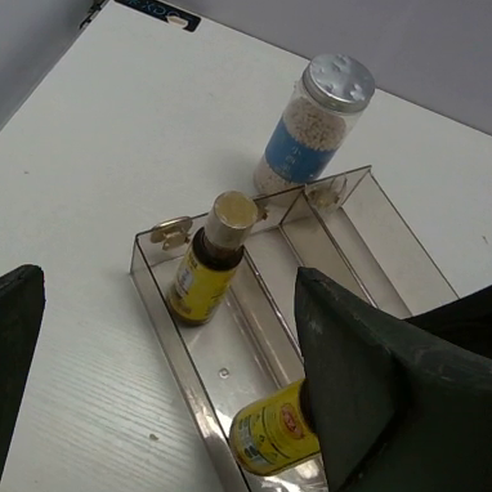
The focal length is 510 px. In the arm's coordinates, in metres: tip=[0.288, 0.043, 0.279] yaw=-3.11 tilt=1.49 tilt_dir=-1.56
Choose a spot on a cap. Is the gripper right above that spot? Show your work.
Cap: pixel (233, 217)
Going straight down, the gripper lands at: (99, 449)
Error right in the picture ≈ 0.058 m
Error up in the picture ≈ 0.106 m
Picture right, in the arm's axes = (cos(yaw), sin(yaw)) = (cos(-3.11), sin(-3.11)) = (-1.000, -0.032)
Picture up, in the arm's axes = (-sin(yaw), cos(yaw)) = (0.032, -1.000)
Move = error right · picture right + error up · picture up = 0.058 · (-1.000, -0.032) + 0.106 · (0.032, -1.000) = (-0.055, -0.108) m
New position = tip + move = (0.288, 0.043) + (-0.055, -0.108) = (0.233, -0.065) m
Length of the move = √((-0.055)² + (-0.108)²) = 0.121 m
Lined up (within 0.02 m)? 0.121 ≥ 0.02, so no
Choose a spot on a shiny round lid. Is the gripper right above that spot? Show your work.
Shiny round lid: pixel (339, 81)
Going straight down, the gripper lands at: (99, 449)
Error right in the picture ≈ 0.152 m
Error up in the picture ≈ 0.250 m
Picture right, in the arm's axes = (cos(yaw), sin(yaw)) = (cos(-3.11), sin(-3.11)) = (-1.000, -0.032)
Picture up, in the arm's axes = (-sin(yaw), cos(yaw)) = (0.032, -1.000)
Move = error right · picture right + error up · picture up = 0.152 · (-1.000, -0.032) + 0.250 · (0.032, -1.000) = (-0.144, -0.255) m
New position = tip + move = (0.288, 0.043) + (-0.144, -0.255) = (0.144, -0.212) m
Length of the move = √((-0.144)² + (-0.255)²) = 0.293 m
Lined up (within 0.02 m)? 0.293 ≥ 0.02, so no
